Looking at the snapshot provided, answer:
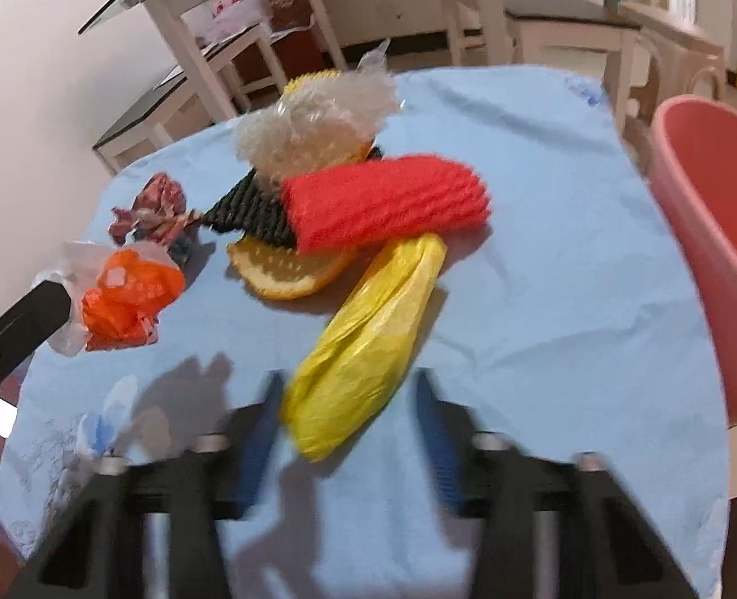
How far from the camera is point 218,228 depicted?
17.9cm

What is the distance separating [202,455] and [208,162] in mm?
288

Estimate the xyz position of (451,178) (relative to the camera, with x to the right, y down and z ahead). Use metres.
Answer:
(0.039, -0.057, 0.151)

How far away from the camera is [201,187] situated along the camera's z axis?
0.263 meters

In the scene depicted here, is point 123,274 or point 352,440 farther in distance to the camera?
point 352,440

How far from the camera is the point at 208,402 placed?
15.7cm

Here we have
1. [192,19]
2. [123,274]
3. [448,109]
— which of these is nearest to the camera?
[123,274]

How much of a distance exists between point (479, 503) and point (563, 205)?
0.154 meters

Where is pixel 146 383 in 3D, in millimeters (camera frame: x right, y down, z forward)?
(-135, 52, 174)

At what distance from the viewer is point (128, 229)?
184 millimetres

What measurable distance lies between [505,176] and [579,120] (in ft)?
0.260

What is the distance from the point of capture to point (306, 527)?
11.4cm

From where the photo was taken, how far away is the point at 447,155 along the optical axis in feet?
0.660

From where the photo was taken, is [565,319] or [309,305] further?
[309,305]

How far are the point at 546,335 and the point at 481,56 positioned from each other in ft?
5.477

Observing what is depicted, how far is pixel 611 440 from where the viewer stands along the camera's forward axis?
3.89 inches

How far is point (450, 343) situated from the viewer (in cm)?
14.1

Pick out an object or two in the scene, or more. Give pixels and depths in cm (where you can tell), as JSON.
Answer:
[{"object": "orange foam net", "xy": [287, 271]}, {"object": "yellow bag", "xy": [371, 349], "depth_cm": 12.3}]
